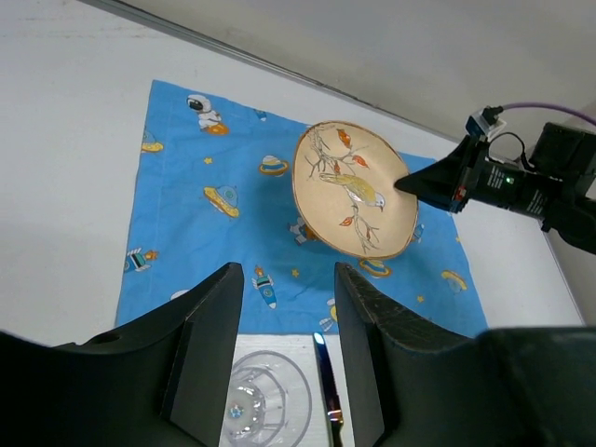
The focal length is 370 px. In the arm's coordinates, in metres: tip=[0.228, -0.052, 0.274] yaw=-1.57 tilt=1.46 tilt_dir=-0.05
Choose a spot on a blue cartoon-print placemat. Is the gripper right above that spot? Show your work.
Blue cartoon-print placemat: at (214, 199)
Going straight down, the gripper lands at: (176, 377)
Gap right in the image: about 0.009 m
Gap up in the image: about 0.216 m
Image right, in the arm's axes = (cos(yaw), sin(yaw)) = (cos(-1.57), sin(-1.57)) = (0.001, -1.000)
Image up, in the arm's axes = (-sin(yaw), cos(yaw)) = (1.000, 0.001)
Move = gap right * image right + gap up * image up = 0.009 * (0.001, -1.000) + 0.216 * (1.000, 0.001) = (0.216, -0.009) m
Goal = tip + move = (0.228, -0.052) + (0.216, -0.009) = (0.444, -0.061) m
Length of the move = sqrt(0.216^2 + (-0.009)^2) = 0.216 m
Lined up (within 0.02 m)? 0.216 >= 0.02, so no
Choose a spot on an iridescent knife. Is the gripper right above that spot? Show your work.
Iridescent knife: at (326, 372)
Going straight down, the gripper lands at: (176, 377)
Gap right in the image: about 0.171 m
Gap up in the image: about 0.020 m
Image right, in the arm's axes = (cos(yaw), sin(yaw)) = (cos(-1.57), sin(-1.57)) = (0.001, -1.000)
Image up, in the arm's axes = (-sin(yaw), cos(yaw)) = (1.000, 0.001)
Move = gap right * image right + gap up * image up = 0.171 * (0.001, -1.000) + 0.020 * (1.000, 0.001) = (0.020, -0.171) m
Goal = tip + move = (0.228, -0.052) + (0.020, -0.171) = (0.248, -0.223) m
Length of the move = sqrt(0.020^2 + (-0.171)^2) = 0.172 m
Lined up (within 0.02 m)? 0.172 >= 0.02, so no
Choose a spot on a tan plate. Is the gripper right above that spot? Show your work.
Tan plate: at (346, 169)
Going straight down, the gripper lands at: (176, 377)
Gap right in the image: about 0.170 m
Gap up in the image: about 0.272 m
Image right, in the arm's axes = (cos(yaw), sin(yaw)) = (cos(-1.57), sin(-1.57)) = (0.001, -1.000)
Image up, in the arm's axes = (-sin(yaw), cos(yaw)) = (1.000, 0.001)
Move = gap right * image right + gap up * image up = 0.170 * (0.001, -1.000) + 0.272 * (1.000, 0.001) = (0.272, -0.170) m
Goal = tip + move = (0.228, -0.052) + (0.272, -0.170) = (0.500, -0.222) m
Length of the move = sqrt(0.272^2 + (-0.170)^2) = 0.321 m
Lined up (within 0.02 m)? 0.321 >= 0.02, so no
